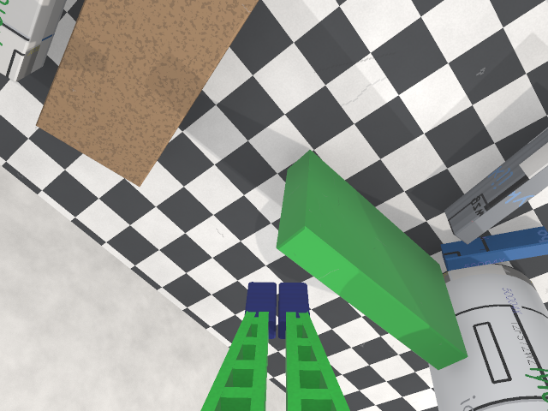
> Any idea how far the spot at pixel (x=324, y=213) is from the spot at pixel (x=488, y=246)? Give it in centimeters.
11.5 cm
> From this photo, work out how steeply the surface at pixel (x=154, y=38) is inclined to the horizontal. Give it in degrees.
0 deg
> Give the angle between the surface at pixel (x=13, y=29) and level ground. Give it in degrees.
0 deg
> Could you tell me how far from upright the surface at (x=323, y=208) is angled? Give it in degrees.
0 deg
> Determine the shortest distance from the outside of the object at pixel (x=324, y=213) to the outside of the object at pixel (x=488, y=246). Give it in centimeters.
0.5 cm
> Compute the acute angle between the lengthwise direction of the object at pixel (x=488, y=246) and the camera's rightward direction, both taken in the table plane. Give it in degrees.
19 deg
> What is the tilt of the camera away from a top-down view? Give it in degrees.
36 deg
